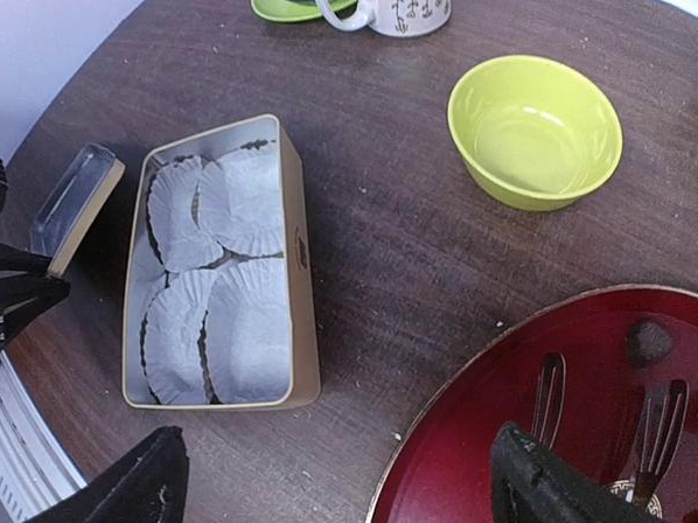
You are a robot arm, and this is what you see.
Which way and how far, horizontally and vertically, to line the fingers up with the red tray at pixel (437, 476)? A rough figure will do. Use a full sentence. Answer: The lateral and vertical move bringing the gripper in line with the red tray is 0.06 meters to the right and 0.11 meters down.
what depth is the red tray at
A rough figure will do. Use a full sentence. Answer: Relative to the camera, the red tray sits at a depth of 0.19 meters.
